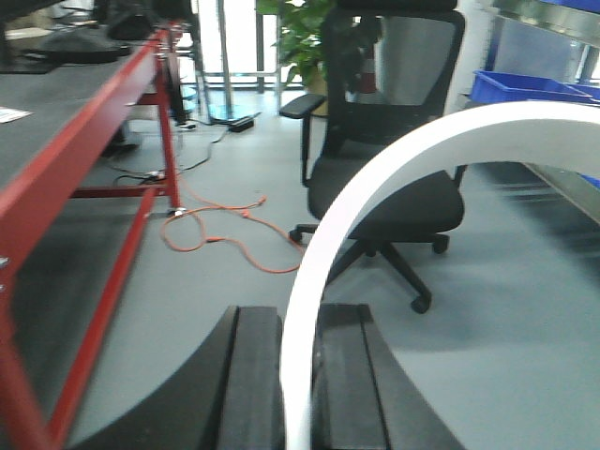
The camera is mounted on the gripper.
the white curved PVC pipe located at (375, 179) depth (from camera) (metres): 0.11
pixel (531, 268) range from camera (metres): 1.86
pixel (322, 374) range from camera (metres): 0.08
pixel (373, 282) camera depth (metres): 1.75
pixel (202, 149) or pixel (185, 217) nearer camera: pixel (185, 217)
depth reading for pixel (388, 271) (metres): 1.80
